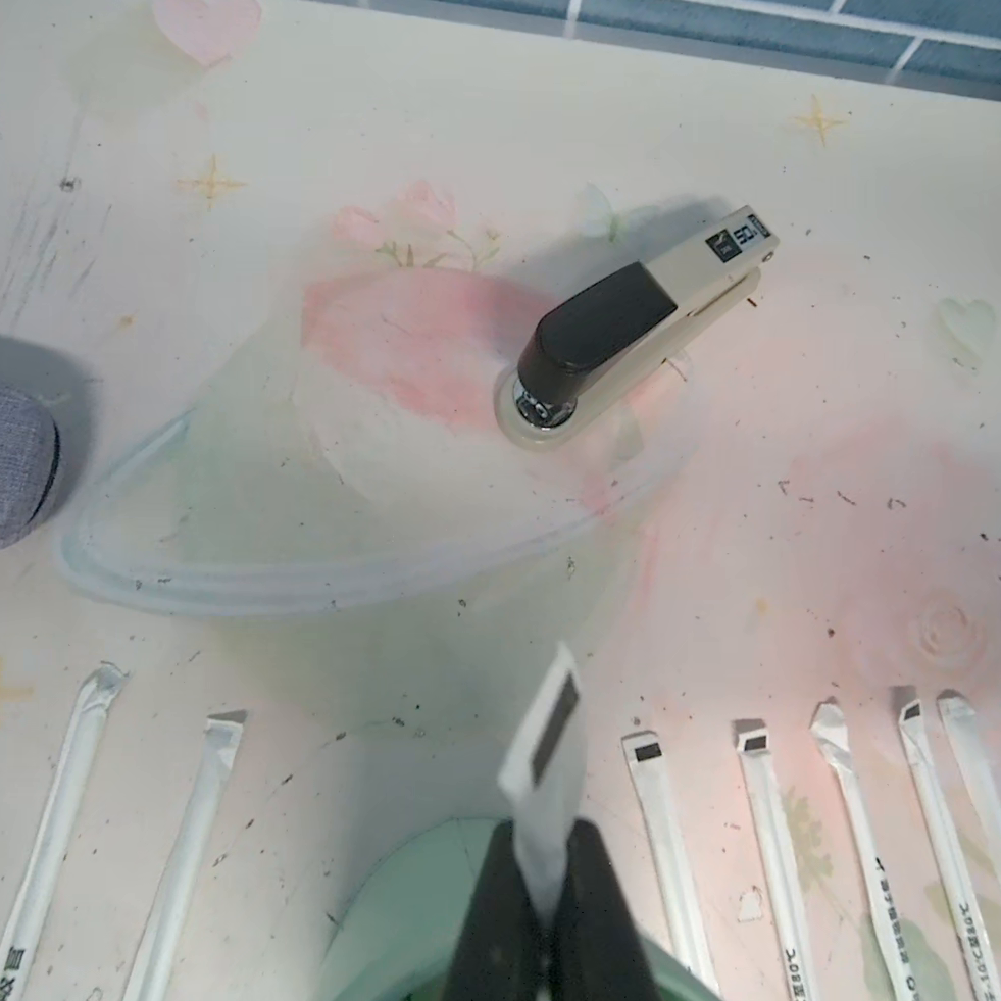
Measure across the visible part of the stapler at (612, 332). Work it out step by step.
Physical span ≈ 14.8 cm
Endpoints: (500, 423), (757, 216)
Span in the image = √((757 - 500)² + (423 - 216)²) = 330 px
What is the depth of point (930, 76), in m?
0.441
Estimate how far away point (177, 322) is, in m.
0.293
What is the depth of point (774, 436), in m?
0.323
